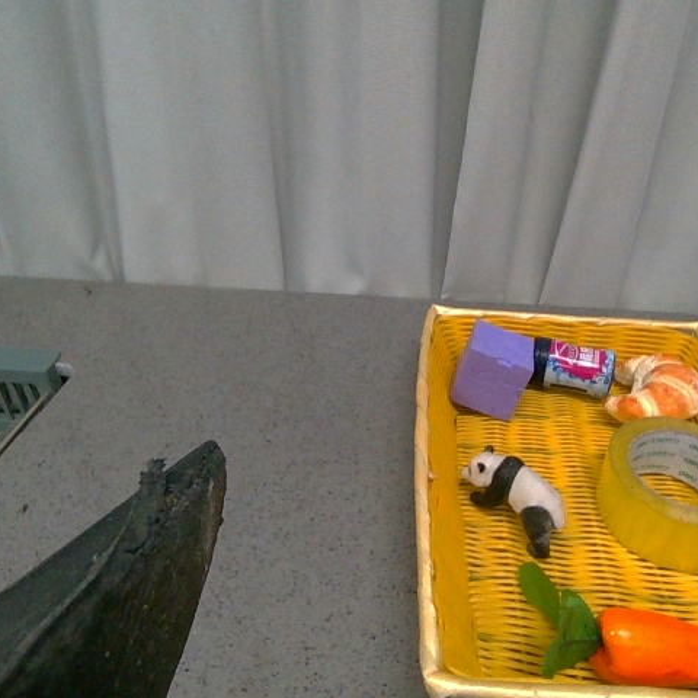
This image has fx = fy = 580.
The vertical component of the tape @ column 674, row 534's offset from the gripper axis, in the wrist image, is 0.233 m down.
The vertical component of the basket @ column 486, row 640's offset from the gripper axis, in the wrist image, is 0.257 m down.
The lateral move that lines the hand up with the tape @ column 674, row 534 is 0.170 m to the right.
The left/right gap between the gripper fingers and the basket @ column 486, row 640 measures 0.037 m to the right.
